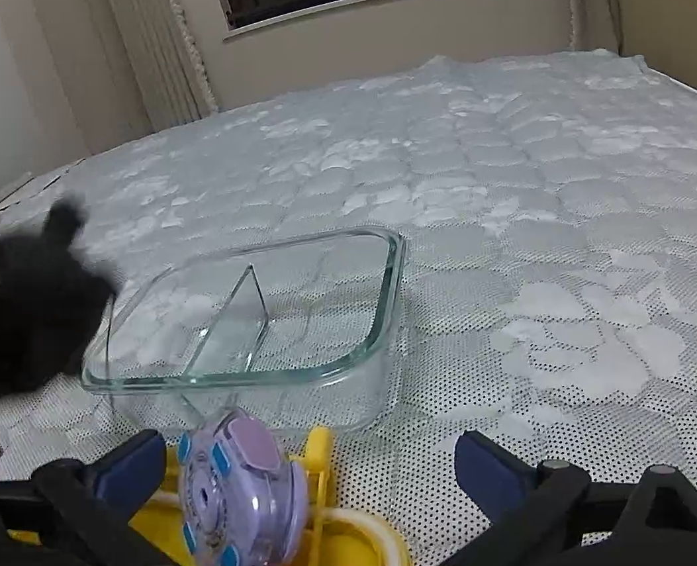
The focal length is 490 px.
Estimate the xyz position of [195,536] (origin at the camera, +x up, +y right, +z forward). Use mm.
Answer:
(-100, -59, 169)

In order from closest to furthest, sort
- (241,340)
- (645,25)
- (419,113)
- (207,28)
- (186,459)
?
(186,459)
(241,340)
(419,113)
(645,25)
(207,28)

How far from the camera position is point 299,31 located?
192.2 cm

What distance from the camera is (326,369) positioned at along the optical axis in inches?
8.26

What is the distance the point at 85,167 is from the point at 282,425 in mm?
1308

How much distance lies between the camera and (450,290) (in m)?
0.331

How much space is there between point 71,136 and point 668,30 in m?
1.964

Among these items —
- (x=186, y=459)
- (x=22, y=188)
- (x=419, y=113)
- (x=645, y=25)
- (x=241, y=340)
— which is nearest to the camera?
(x=186, y=459)

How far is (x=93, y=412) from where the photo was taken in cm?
30.3

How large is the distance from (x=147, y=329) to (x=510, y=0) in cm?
196.7

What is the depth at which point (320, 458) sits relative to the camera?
0.654 feet

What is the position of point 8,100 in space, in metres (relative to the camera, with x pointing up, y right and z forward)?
(0.676, -1.173, 1.346)

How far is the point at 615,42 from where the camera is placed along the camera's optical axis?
1553mm

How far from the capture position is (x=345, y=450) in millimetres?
234

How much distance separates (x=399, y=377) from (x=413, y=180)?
0.295 meters

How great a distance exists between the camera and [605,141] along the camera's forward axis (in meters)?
0.504

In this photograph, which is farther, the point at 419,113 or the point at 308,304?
the point at 419,113

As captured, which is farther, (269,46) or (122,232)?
(269,46)

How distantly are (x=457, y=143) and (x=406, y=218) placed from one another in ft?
0.676

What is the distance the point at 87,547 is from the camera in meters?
0.056

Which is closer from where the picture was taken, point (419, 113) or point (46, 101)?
point (419, 113)

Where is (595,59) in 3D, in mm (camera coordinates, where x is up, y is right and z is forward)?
(519, 574, 950)

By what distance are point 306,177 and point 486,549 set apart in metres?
0.570
